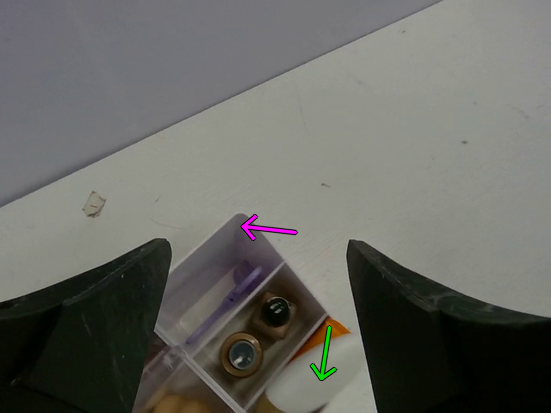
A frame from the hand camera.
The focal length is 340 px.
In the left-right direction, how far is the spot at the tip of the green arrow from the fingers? right: 4.0 centimetres
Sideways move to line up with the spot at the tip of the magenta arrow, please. left: 1.5 centimetres
